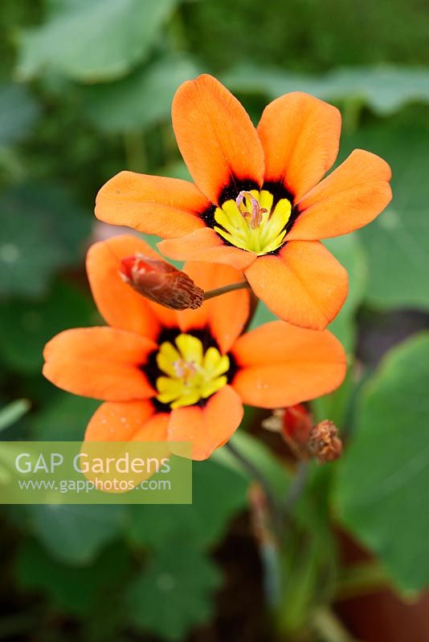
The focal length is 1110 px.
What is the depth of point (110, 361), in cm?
20.0
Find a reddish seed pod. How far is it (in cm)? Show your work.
Position in the image: (161, 282)
Endpoints: (120, 262), (202, 302)
Apparent size = sqrt((202 - 120)^2 + (302 - 262)^2) = 91 px
Real size ≈ 1.4 cm
Depth = focal length * real size / apparent size = 1110 * 1.4 / 91 = 17.1 cm
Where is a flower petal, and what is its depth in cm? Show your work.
Position in the image: (215, 136)
Endpoints: (191, 80), (238, 191)
Apparent size = sqrt((238 - 191)^2 + (191 - 80)^2) = 121 px
Real size ≈ 2.1 cm
Depth = focal length * real size / apparent size = 1110 * 2.1 / 121 = 19.3 cm
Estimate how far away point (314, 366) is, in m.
0.192
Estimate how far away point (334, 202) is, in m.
0.182
